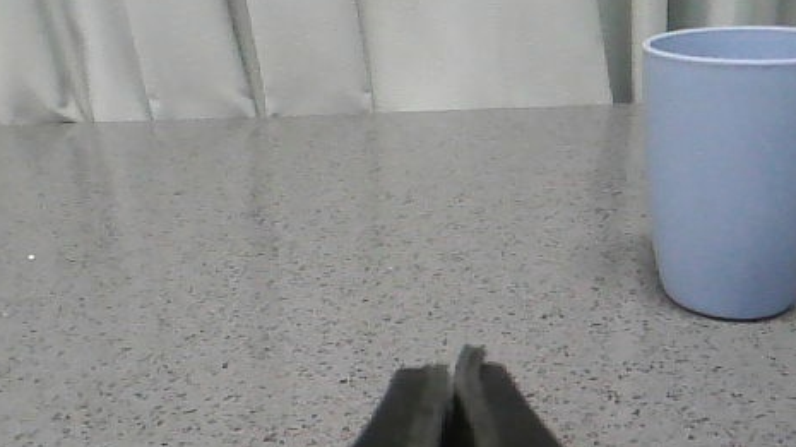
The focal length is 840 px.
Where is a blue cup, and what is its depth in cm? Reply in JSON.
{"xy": [748, 105], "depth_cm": 28.9}
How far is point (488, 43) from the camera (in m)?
0.668
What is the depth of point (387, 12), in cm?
66.8
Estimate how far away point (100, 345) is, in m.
0.338
